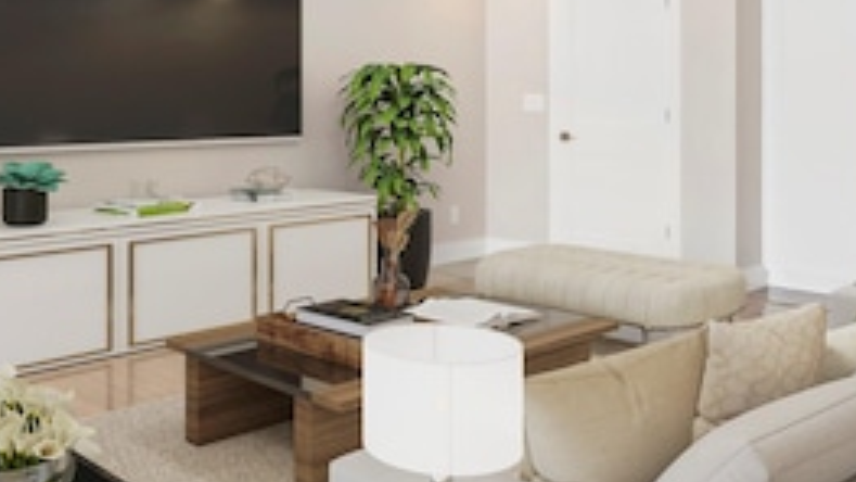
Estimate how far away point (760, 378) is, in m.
2.025
